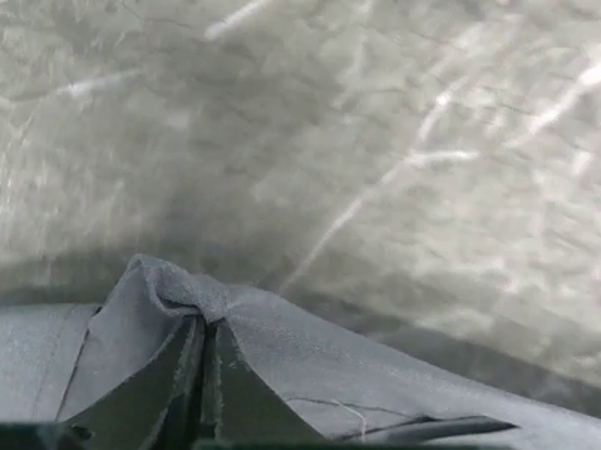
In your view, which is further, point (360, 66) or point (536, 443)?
point (536, 443)

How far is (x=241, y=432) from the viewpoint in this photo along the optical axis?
0.07 metres

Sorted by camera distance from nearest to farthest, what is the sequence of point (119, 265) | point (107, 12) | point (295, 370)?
point (107, 12) → point (119, 265) → point (295, 370)

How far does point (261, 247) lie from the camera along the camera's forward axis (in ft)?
0.67

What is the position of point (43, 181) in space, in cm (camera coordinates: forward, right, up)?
(17.1, -7.8, 1.3)

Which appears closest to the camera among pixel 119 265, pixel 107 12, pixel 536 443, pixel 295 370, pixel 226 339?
pixel 226 339

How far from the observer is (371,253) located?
0.22 m

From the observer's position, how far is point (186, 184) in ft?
0.62

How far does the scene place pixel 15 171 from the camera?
0.548 ft

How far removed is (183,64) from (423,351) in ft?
0.50

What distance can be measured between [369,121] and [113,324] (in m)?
0.11

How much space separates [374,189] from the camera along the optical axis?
214 millimetres

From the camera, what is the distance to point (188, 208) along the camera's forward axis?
0.626 ft

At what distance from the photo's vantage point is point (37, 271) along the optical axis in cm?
17.9

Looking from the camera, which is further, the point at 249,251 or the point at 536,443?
the point at 536,443

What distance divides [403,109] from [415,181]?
28 mm

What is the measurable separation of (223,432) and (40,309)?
0.13 meters

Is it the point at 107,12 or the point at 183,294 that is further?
the point at 183,294

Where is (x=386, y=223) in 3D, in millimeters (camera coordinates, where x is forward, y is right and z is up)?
(221, 31, 0)

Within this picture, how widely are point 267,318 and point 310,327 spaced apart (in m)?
0.02

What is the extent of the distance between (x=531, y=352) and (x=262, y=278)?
0.455 ft

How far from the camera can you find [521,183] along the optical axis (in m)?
0.24

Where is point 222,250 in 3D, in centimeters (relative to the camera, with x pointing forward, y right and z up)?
(20.0, -2.7, -0.9)
